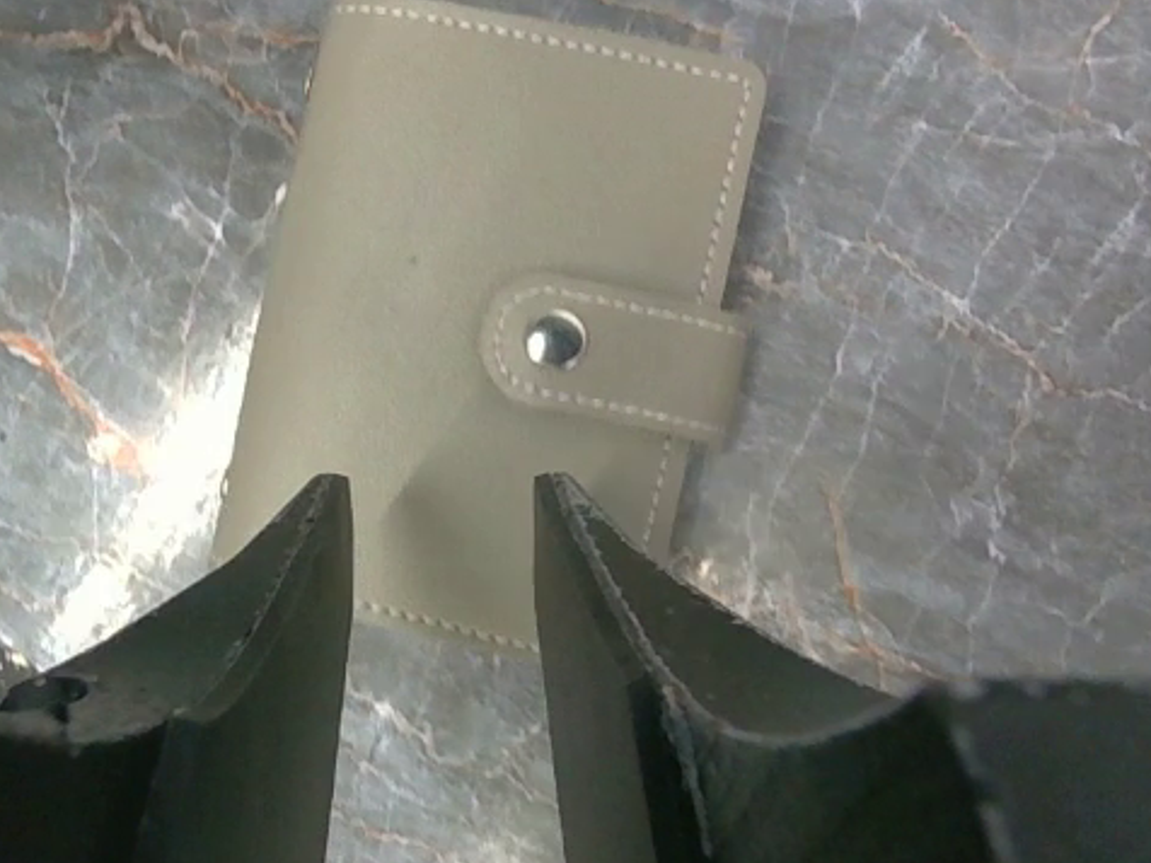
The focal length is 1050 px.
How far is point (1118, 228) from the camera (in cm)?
17.9
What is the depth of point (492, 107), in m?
0.176
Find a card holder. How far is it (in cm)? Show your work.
Location: (504, 342)
Opposite edges: (443, 629), (564, 27)
Apparent size = √((564 - 443)² + (629 - 27)²) = 614 px
Physical size ≈ 10.4 cm
Distance = focal length · physical size / apparent size = 1050 · 10.4 / 614 = 17.8 cm
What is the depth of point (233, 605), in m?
0.095
